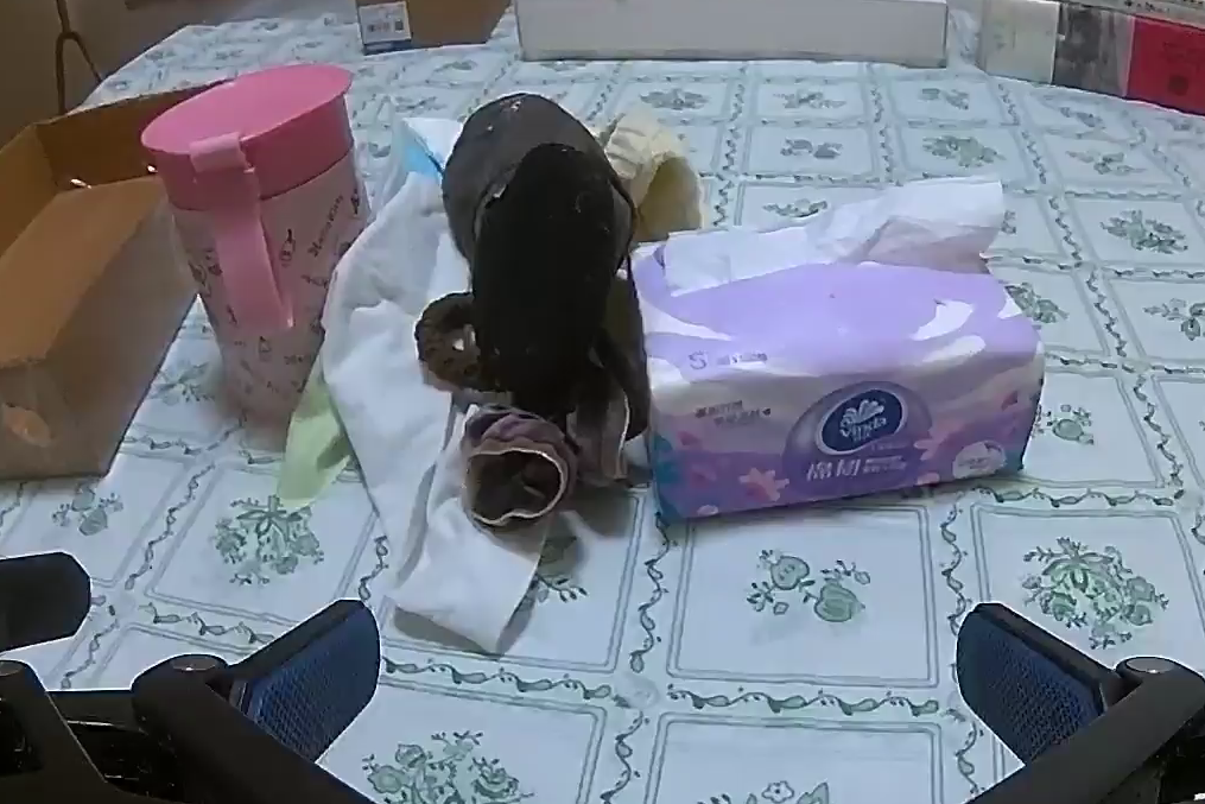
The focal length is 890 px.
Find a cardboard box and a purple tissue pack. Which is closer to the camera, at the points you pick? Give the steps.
Cardboard box: pixel (14, 334), depth ≈ 43.1 cm
Purple tissue pack: pixel (812, 382), depth ≈ 27.5 cm
Depths: 27.5 < 43.1
Answer: purple tissue pack
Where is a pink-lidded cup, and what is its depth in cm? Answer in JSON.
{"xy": [252, 157], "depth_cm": 29.3}
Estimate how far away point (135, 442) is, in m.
0.36
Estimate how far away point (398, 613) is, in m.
0.29
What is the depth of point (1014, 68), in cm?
65.4
